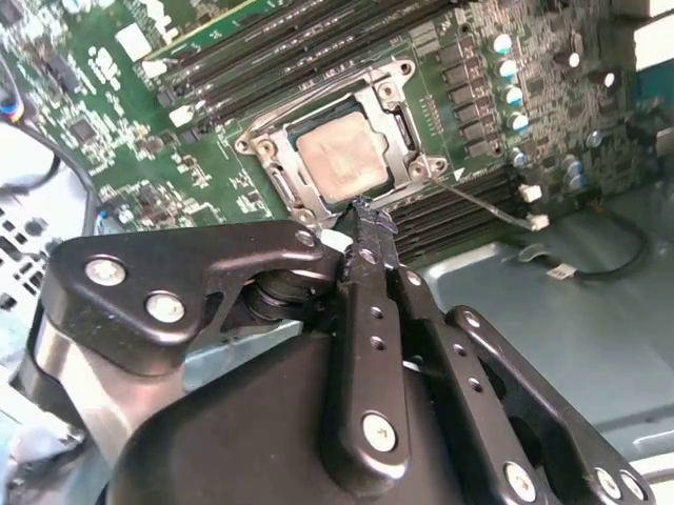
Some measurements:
How far apart, point to point, are the spot at pixel (631, 202) and the thin dark-grey windowed plate at (317, 108)?
(A) 8.5 centimeters
(B) 18.5 centimeters
B
What is the depth separation between the spot at pixel (289, 234) and the thin dark-grey windowed plate at (317, 108), the farther of the two?
(A) 10.6 centimeters
(B) 20.6 centimeters
(C) 5.4 centimeters
A
How far is the spot at pixel (85, 168) from where the picture was taken?
(A) 45.8 centimeters
(B) 11.6 centimeters
(C) 23.0 centimeters
C
